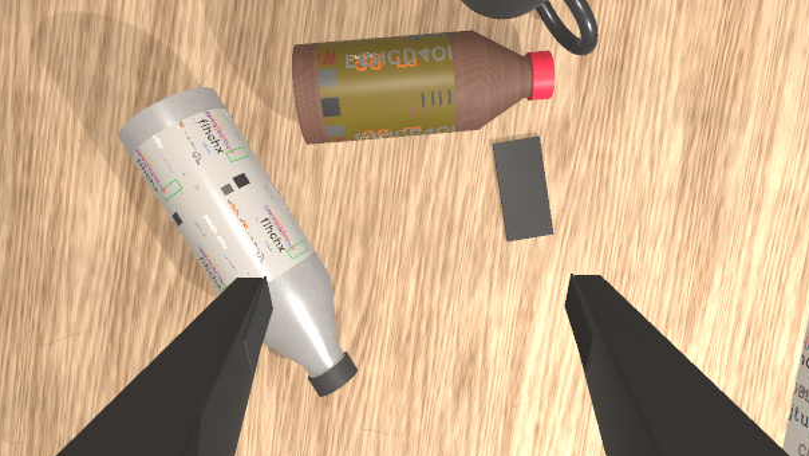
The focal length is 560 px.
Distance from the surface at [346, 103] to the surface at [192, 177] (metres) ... 0.098 metres
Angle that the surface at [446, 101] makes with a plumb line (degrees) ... 62°
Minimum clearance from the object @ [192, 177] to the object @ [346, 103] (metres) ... 0.033 metres
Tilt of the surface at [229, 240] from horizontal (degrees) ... 1°
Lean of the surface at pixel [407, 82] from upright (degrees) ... 86°
